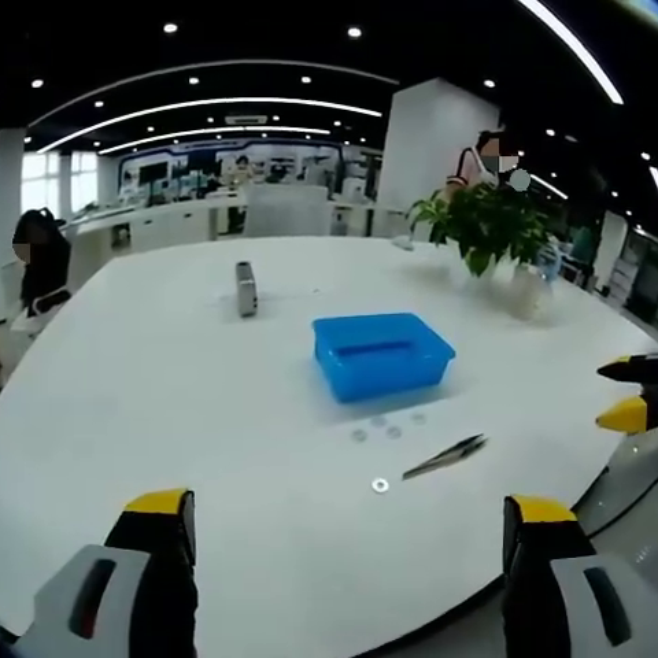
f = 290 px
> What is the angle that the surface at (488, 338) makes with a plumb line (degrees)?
90°
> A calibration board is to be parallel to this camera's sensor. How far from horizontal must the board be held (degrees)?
60°
